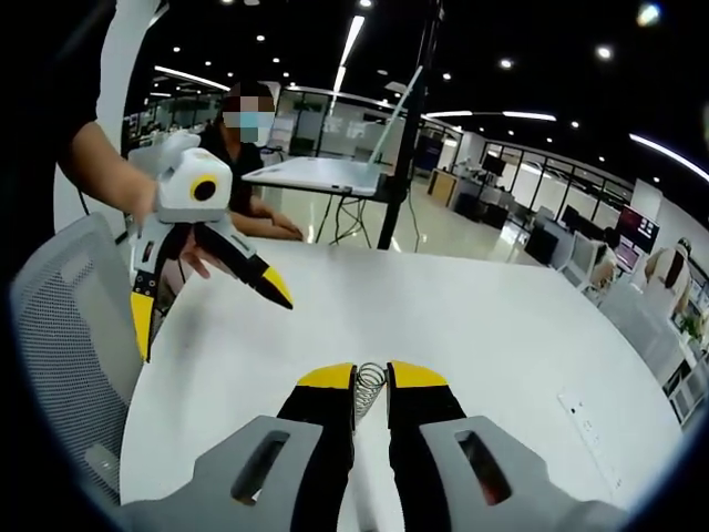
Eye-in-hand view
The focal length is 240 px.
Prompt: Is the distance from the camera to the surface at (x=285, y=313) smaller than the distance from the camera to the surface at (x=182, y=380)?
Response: No.

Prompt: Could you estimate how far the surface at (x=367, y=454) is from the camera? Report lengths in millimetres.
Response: The distance between the lens and the surface at (x=367, y=454) is 166 millimetres.

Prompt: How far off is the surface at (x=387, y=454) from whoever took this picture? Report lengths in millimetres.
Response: The distance from the camera to the surface at (x=387, y=454) is 168 millimetres.

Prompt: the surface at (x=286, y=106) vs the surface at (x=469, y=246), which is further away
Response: Depth comparison of the surface at (x=286, y=106) and the surface at (x=469, y=246): the farther is the surface at (x=286, y=106).

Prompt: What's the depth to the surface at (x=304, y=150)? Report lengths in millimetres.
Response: In camera coordinates, the surface at (x=304, y=150) has a depth of 4966 millimetres.

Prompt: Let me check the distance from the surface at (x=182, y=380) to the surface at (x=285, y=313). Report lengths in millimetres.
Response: The straight-line distance between the surface at (x=182, y=380) and the surface at (x=285, y=313) is 174 millimetres.

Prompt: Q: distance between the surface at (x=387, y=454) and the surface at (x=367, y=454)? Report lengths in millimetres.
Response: The surface at (x=387, y=454) and the surface at (x=367, y=454) are 20 millimetres apart.

